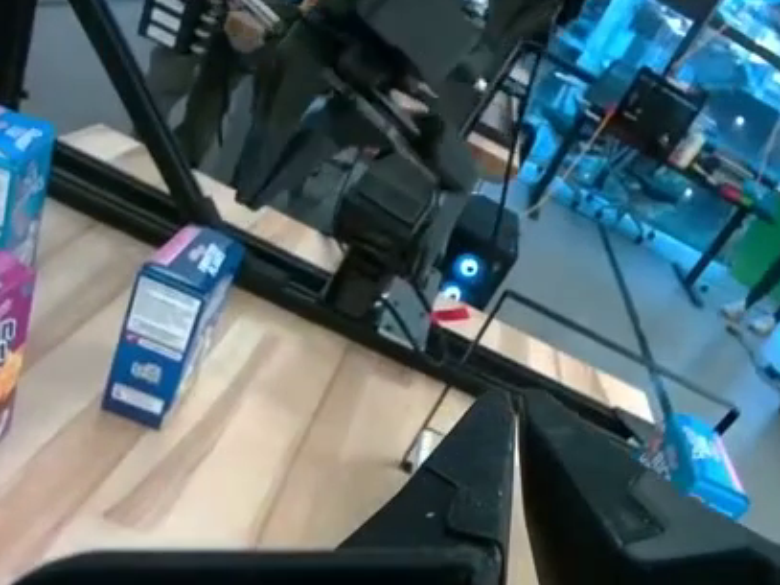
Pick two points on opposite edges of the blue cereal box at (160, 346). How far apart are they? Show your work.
Real size ≈ 13.6 cm
Endpoints: (134, 418), (203, 229)
Size in the image = sqrt((203 - 134)^2 + (418 - 229)^2) = 201 px
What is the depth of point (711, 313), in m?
4.437
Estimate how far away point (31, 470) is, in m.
0.364
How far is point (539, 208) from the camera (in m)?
4.352
